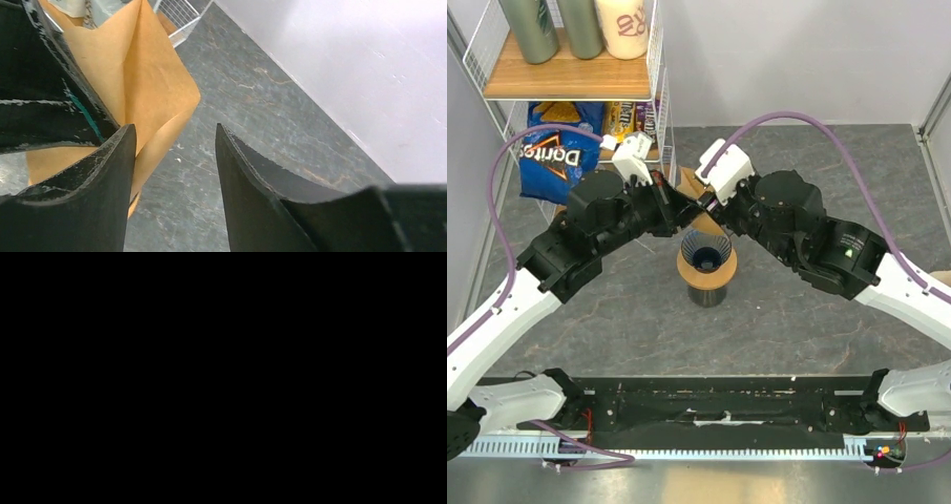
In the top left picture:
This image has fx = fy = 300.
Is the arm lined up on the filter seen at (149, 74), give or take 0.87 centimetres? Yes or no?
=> no
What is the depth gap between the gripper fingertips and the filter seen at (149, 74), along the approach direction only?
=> The filter seen at (149, 74): 2.3 centimetres.
